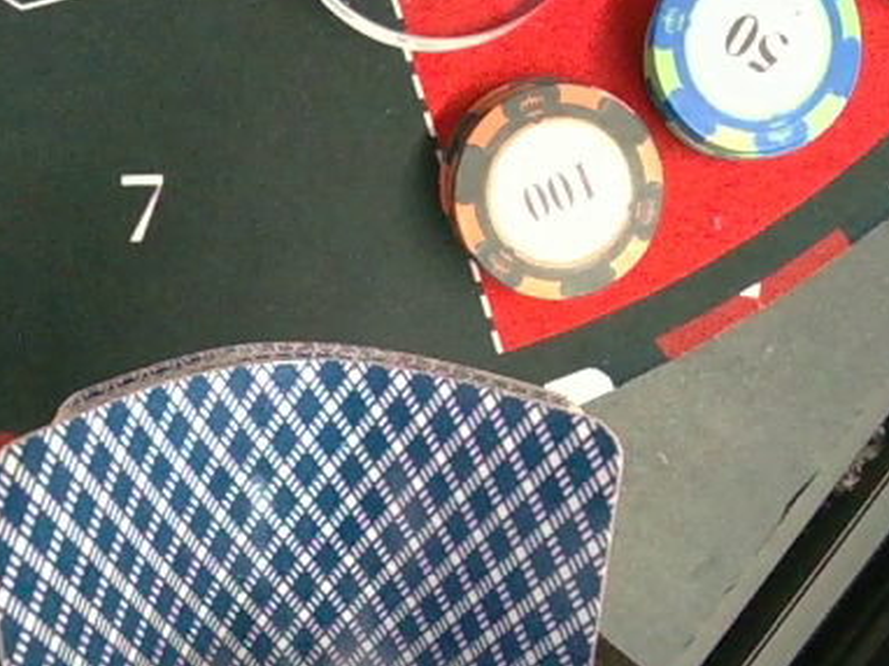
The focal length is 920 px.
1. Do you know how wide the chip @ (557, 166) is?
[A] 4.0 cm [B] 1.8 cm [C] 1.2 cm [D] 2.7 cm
[A] 4.0 cm
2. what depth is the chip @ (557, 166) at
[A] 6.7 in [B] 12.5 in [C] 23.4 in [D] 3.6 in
[A] 6.7 in
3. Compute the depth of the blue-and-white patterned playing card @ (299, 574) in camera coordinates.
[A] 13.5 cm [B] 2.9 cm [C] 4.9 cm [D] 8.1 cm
[D] 8.1 cm
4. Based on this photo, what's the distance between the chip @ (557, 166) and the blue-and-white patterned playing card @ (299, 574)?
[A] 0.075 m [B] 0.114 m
[B] 0.114 m
